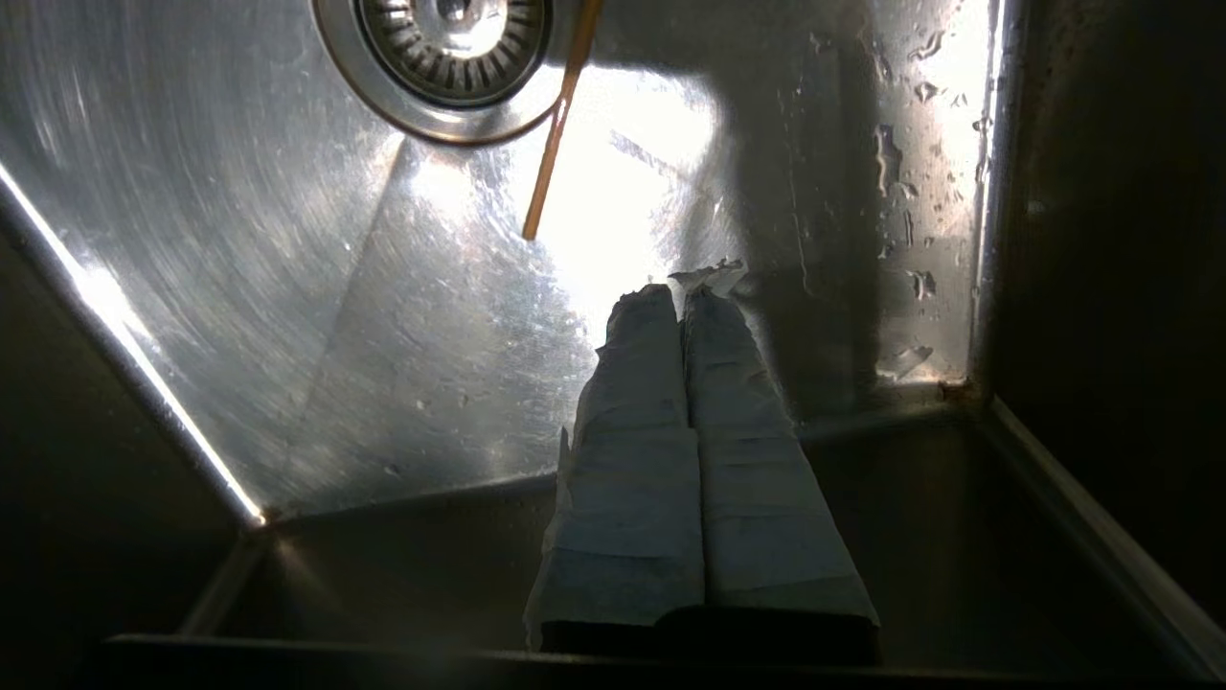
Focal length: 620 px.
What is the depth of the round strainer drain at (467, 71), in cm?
28.7
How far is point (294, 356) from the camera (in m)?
0.35
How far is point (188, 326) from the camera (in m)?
0.34
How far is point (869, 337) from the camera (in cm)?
33.8
